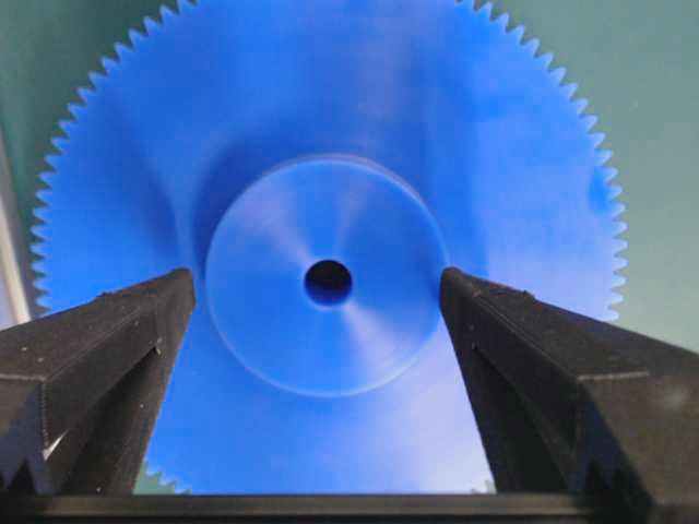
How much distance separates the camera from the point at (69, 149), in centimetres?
16.9 centimetres
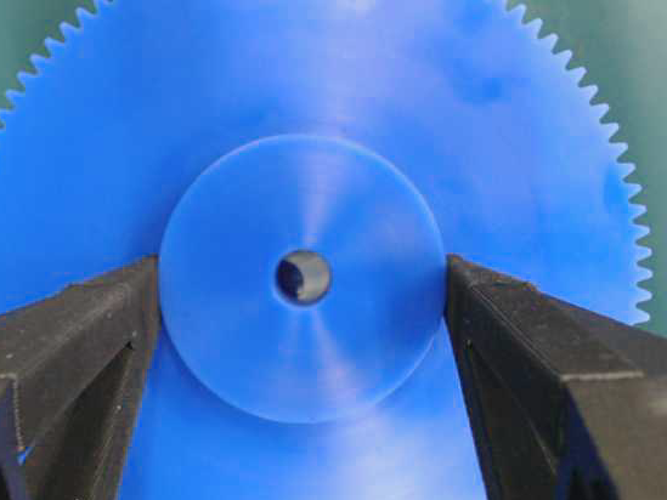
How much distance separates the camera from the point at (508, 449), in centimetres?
12.8 centimetres
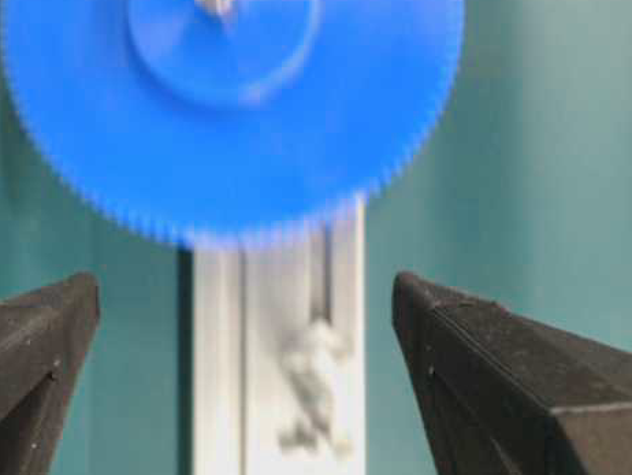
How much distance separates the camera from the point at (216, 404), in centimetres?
31.1 centimetres
